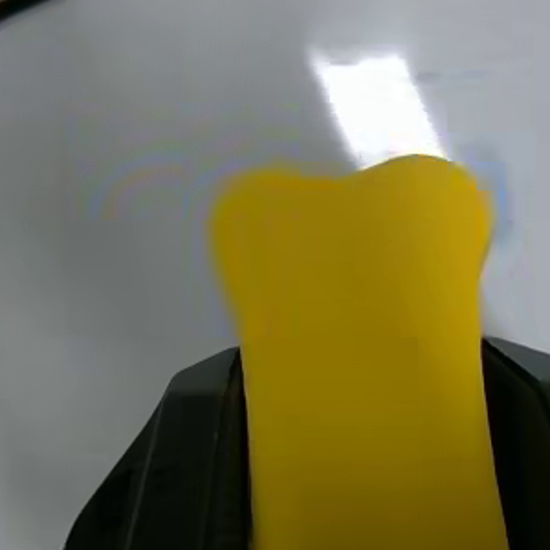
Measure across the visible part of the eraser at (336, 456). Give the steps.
True size ≈ 2.6 cm
Edges: (249, 465), (490, 441)
Size in pixels = √((490 - 249)² + (465 - 441)²) = 242 px
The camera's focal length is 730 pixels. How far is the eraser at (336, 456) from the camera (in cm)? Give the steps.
Depth = focal length × true size / size in pixels = 730 × 2.6 / 242 = 7.8 cm
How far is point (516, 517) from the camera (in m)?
0.07
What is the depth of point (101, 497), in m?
0.07
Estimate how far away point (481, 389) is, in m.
0.08
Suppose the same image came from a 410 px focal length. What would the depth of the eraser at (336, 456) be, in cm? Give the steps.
Depth = focal length × true size / size in pixels = 410 × 2.6 / 242 = 4.4 cm
